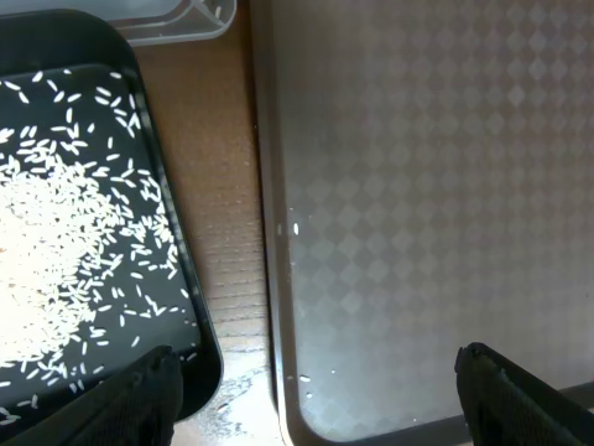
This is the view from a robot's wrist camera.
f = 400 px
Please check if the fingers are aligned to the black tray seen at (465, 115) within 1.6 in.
nope
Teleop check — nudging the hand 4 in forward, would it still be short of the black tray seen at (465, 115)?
yep
